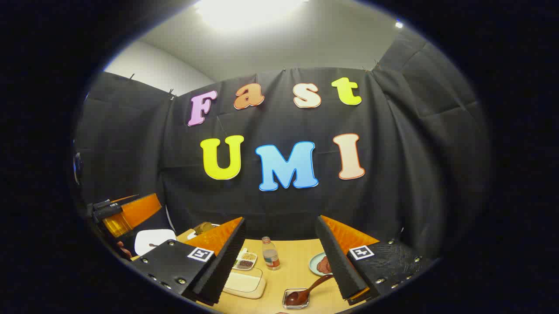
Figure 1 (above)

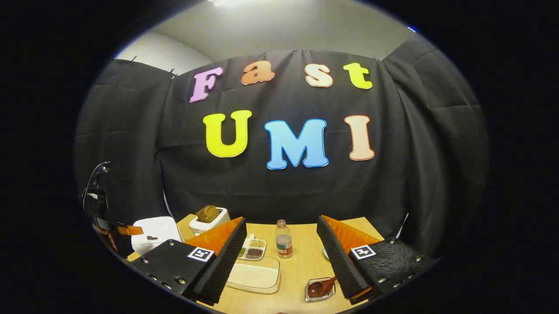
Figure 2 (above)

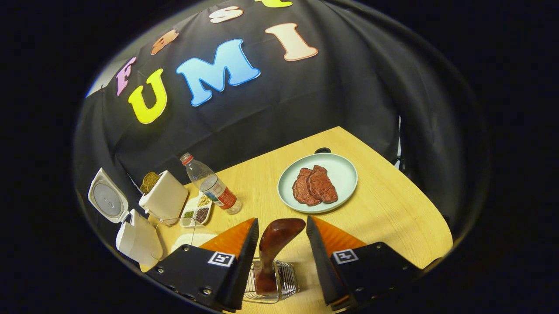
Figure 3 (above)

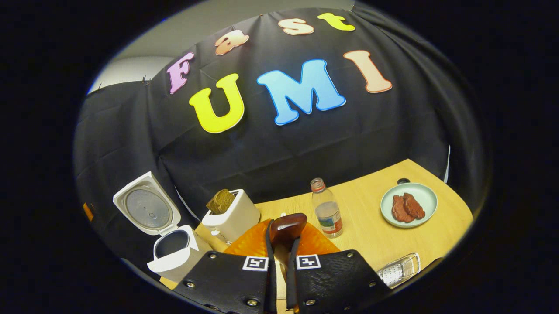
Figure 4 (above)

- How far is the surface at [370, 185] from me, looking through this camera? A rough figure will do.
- about 473 millimeters
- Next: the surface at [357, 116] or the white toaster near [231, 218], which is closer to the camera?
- the white toaster near [231, 218]
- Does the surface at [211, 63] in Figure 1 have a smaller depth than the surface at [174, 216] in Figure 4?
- no
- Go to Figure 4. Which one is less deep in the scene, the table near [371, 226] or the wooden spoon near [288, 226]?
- the wooden spoon
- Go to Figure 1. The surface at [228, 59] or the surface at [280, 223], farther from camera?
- the surface at [228, 59]
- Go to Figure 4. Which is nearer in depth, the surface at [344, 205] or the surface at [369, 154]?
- the surface at [344, 205]
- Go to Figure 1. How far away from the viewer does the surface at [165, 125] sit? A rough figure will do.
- about 782 millimeters
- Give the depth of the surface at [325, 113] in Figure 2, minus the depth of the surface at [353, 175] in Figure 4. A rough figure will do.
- 122 millimeters
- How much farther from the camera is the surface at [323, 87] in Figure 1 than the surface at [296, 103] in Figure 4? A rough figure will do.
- 295 millimeters
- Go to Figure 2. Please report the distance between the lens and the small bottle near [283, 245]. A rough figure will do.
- about 412 millimeters
